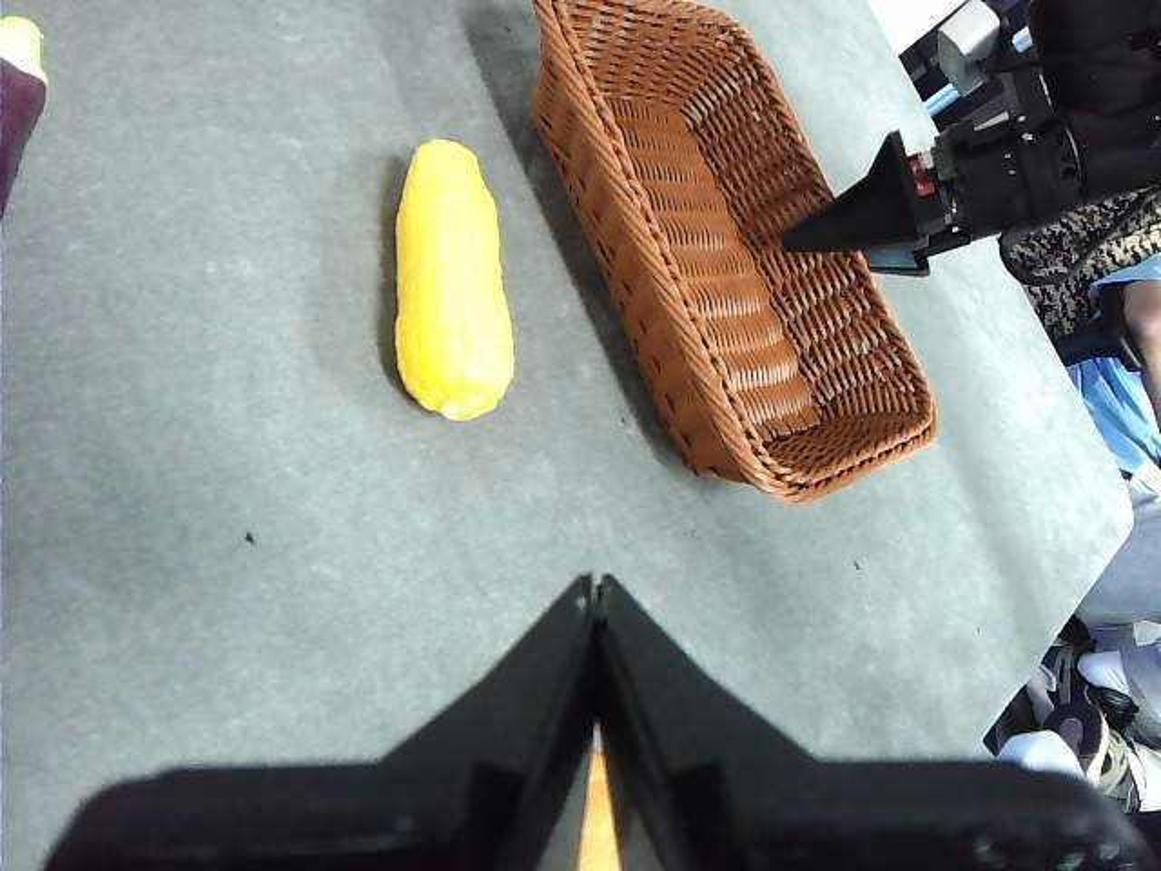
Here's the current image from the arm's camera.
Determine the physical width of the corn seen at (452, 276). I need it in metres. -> Probably around 0.043 m.
